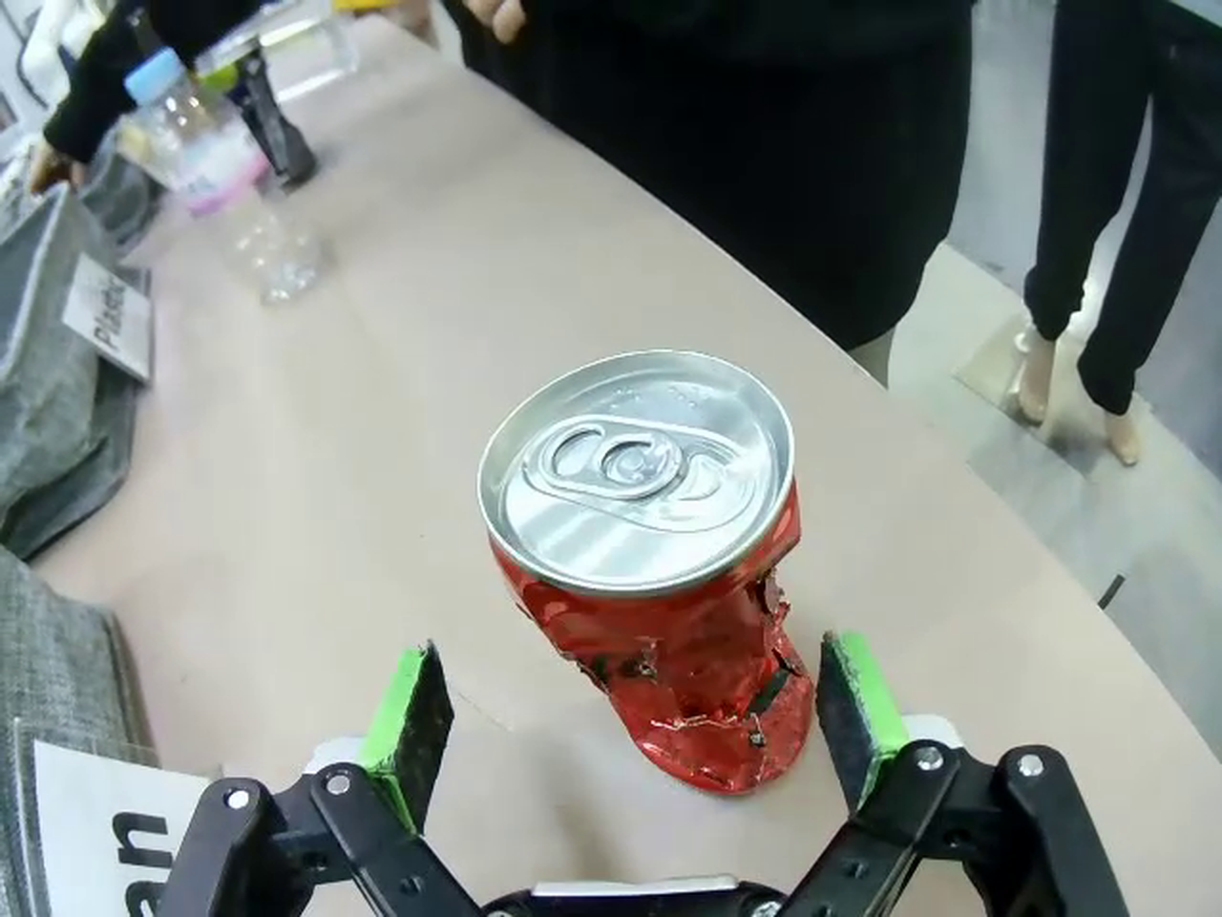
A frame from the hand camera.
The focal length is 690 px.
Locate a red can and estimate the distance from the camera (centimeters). 661,669, 13cm
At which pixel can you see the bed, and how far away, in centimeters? This photo doesn't show any bed.
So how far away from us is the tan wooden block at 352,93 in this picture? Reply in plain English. I can't find the tan wooden block in this picture.
